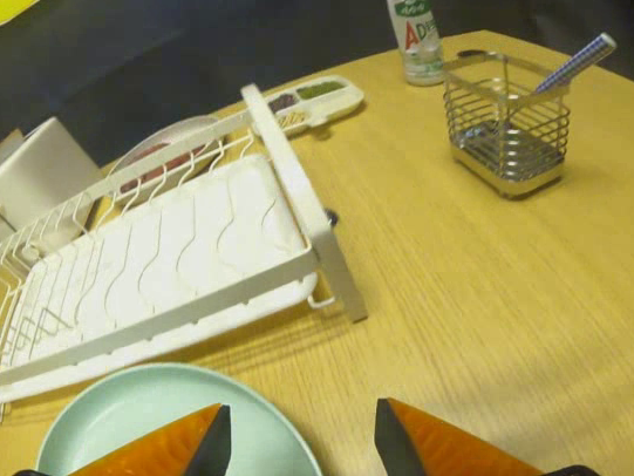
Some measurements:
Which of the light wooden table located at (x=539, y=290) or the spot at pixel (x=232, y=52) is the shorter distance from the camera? light wooden table located at (x=539, y=290)
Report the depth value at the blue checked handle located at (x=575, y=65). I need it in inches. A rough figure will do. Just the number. 7
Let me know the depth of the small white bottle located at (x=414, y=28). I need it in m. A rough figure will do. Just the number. 0.40
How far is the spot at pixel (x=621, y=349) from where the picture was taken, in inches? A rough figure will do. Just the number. 6
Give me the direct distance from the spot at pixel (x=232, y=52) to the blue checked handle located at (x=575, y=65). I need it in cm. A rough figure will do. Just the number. 67
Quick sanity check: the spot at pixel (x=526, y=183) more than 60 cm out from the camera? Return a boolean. False
